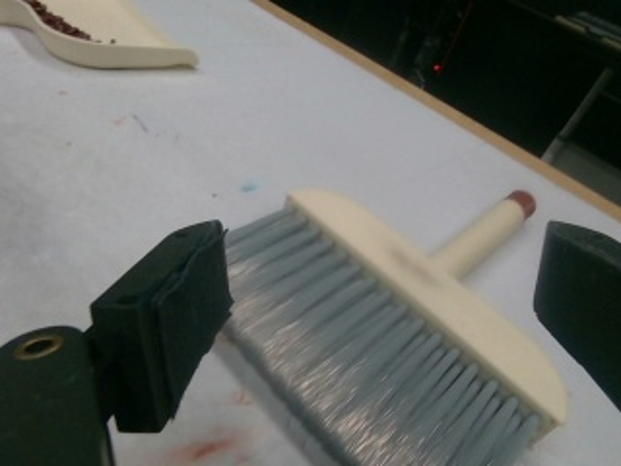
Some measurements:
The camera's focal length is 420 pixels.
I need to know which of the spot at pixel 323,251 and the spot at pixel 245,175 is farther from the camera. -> The spot at pixel 245,175
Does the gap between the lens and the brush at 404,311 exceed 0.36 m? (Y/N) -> N
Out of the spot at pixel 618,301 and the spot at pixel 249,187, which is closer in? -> The spot at pixel 618,301
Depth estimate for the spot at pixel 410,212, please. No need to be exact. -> 0.28 m
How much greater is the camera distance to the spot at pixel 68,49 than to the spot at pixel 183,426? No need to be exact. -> 0.16 m
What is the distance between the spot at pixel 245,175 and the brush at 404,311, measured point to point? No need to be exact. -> 0.13 m
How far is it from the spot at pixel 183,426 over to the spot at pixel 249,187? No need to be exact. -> 0.14 m
